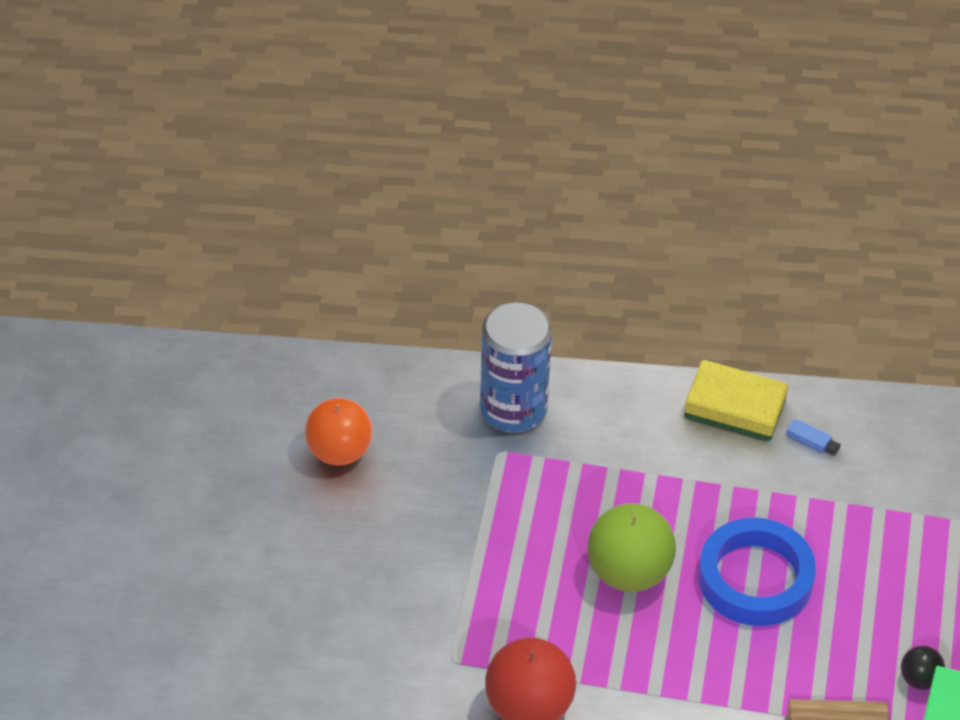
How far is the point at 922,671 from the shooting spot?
252.2cm

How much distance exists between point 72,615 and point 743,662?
61.2cm

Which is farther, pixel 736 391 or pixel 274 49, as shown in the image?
pixel 274 49

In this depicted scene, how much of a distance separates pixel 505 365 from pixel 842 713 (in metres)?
0.454

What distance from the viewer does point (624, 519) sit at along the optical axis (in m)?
2.575

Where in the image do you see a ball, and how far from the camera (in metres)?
(920,666), 2.522 metres

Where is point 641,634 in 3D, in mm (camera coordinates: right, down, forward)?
(147, 250, 2583)

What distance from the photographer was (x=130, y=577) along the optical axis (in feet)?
8.579

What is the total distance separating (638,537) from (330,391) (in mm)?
376

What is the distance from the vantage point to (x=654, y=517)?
8.473 ft

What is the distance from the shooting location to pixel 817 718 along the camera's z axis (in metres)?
2.500

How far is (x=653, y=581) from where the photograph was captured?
8.466 feet

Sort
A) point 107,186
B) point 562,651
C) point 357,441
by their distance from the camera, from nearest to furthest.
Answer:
point 562,651 < point 357,441 < point 107,186

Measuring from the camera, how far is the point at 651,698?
2.539 m

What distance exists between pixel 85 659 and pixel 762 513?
2.121ft

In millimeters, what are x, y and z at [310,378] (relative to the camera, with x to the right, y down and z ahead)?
(-166, 18, 2776)

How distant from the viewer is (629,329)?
3934 mm
